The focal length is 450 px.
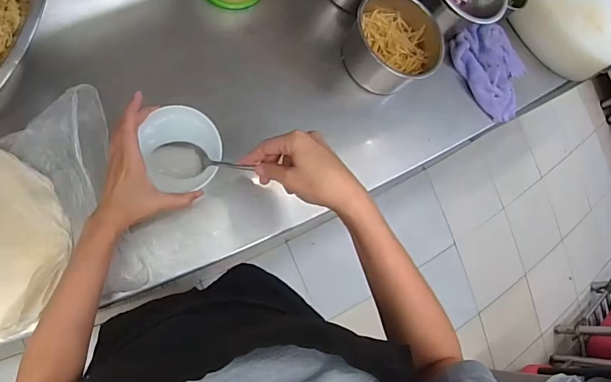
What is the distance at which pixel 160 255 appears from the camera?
53.2cm

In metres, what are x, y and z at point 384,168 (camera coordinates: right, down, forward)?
(0.113, -0.031, 0.641)

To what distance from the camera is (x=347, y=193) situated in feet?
1.39

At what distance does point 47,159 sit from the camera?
49.7 centimetres

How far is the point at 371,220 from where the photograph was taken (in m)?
0.43

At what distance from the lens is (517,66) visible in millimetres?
781

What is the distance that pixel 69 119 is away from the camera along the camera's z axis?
479 mm

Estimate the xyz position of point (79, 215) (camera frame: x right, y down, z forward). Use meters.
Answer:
(-0.272, 0.032, 0.499)

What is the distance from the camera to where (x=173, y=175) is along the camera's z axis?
50.4 centimetres

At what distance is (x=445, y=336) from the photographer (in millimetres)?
427

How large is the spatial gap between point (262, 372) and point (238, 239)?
1.095ft

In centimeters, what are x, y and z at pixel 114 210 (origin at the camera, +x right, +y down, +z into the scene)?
(-20.9, 2.3, 46.8)

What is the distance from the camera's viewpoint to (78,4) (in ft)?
1.84
